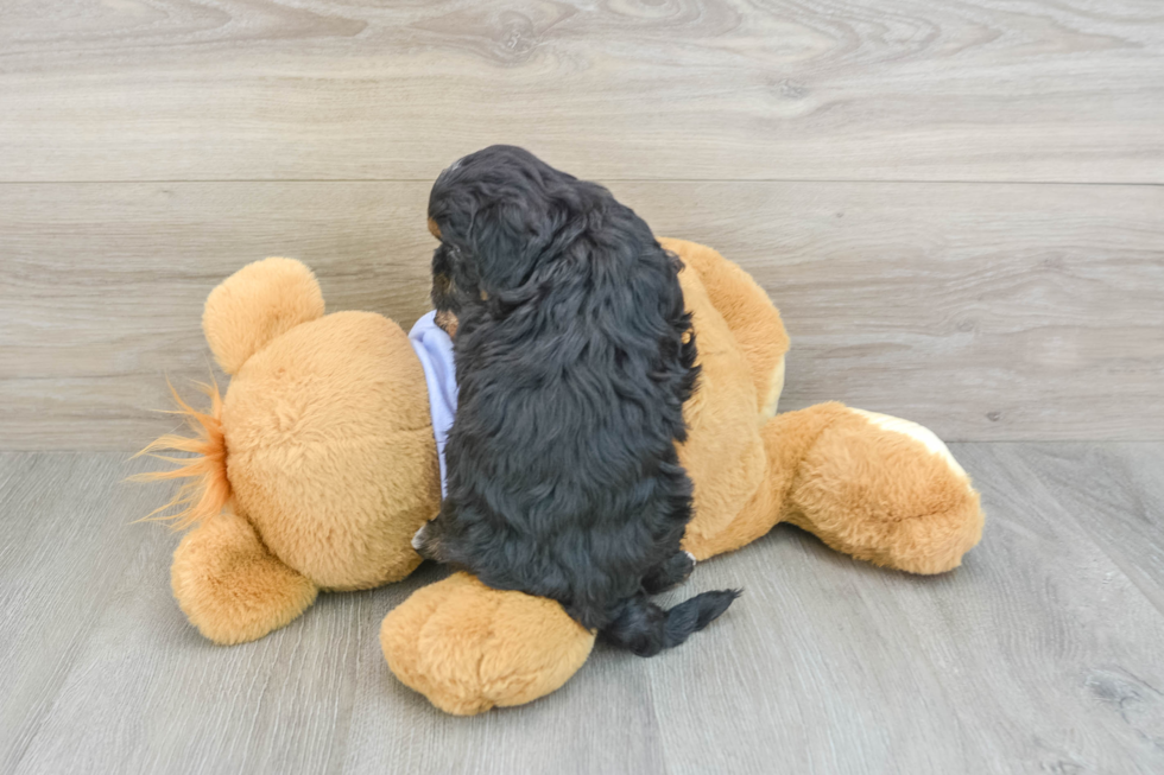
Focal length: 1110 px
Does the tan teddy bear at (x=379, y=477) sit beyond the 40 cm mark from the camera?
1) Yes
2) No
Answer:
1)
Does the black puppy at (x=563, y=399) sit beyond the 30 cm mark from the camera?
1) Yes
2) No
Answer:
1)
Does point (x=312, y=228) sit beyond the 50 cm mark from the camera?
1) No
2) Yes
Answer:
2)
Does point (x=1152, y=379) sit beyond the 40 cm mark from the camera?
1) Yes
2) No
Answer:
1)
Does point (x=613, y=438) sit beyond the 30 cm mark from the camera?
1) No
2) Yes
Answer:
2)
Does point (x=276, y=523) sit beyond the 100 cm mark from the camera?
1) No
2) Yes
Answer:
1)
